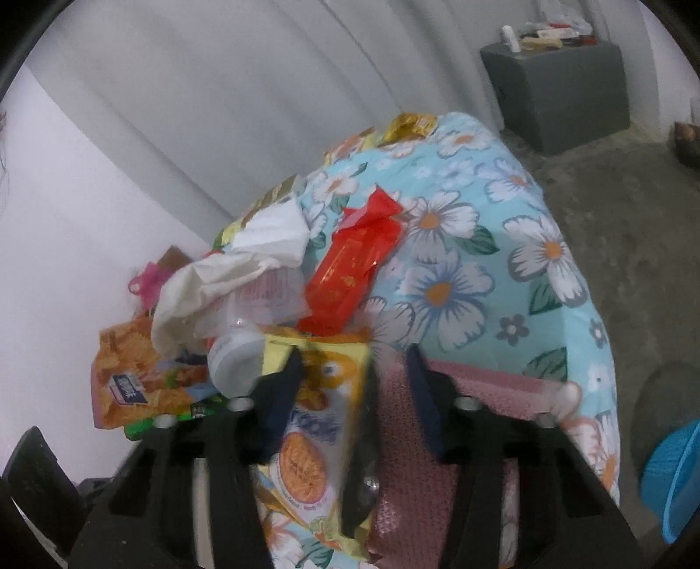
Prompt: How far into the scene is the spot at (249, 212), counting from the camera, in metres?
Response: Roughly 0.455 metres.

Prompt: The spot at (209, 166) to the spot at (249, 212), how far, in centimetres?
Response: Roughly 80.2 centimetres.

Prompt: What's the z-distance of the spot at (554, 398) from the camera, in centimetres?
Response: Roughly 9.5 centimetres.

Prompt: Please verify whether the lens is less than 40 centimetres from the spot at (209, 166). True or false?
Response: False.

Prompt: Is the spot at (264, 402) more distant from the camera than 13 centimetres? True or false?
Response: False.

